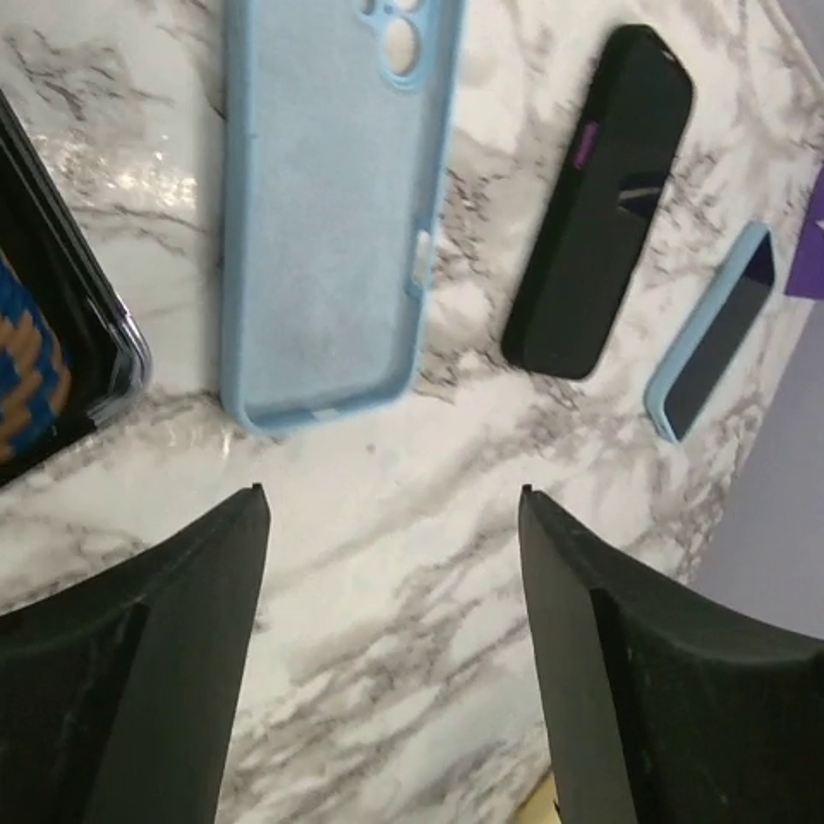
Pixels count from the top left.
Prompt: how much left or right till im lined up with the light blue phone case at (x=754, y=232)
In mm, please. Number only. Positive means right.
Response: +227

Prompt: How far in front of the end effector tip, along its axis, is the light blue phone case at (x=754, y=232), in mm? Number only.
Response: 298

